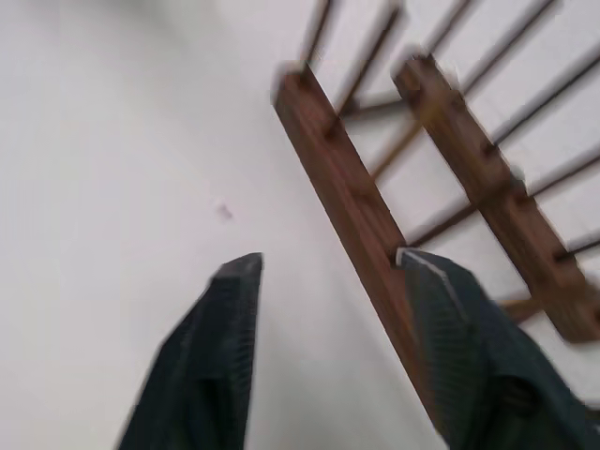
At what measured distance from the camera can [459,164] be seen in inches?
9.46

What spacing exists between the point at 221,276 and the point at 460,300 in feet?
0.16

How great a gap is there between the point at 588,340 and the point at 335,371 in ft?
0.50

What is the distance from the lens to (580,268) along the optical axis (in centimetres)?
21.5

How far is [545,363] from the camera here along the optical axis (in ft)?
0.21

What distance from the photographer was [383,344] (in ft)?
0.58

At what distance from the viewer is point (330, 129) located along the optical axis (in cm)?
20.3

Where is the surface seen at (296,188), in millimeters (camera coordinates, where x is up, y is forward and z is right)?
(20, 209, 1)

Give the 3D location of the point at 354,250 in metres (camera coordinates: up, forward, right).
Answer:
(-0.013, 0.189, 0.030)

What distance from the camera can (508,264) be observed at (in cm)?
23.2

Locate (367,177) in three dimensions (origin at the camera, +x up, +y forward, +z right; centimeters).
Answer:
(2.5, 19.7, 3.9)

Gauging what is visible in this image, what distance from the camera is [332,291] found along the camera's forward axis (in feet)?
0.61

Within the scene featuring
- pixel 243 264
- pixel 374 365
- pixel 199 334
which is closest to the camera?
pixel 199 334

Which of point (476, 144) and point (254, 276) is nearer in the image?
point (254, 276)

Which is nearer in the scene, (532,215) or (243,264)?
(243,264)

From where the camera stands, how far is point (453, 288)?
0.07 m

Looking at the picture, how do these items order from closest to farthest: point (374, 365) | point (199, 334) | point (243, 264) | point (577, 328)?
point (199, 334), point (243, 264), point (374, 365), point (577, 328)

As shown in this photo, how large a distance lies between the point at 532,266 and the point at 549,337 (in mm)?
44

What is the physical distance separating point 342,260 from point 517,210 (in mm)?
114

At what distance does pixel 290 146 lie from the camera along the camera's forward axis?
219mm

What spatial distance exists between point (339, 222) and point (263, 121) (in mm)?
77

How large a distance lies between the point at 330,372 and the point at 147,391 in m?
0.11

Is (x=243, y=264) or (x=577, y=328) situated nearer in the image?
(x=243, y=264)
